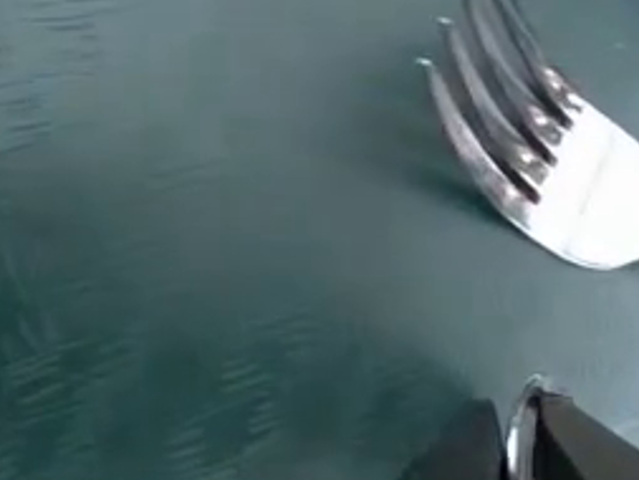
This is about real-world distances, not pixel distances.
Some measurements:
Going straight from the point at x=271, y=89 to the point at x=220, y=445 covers 51 millimeters.
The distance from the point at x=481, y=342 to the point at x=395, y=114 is 39 millimeters.
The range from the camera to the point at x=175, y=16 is 116 millimeters.
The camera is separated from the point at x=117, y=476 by 113 millimeters.
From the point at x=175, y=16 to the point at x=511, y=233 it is 61 millimeters.
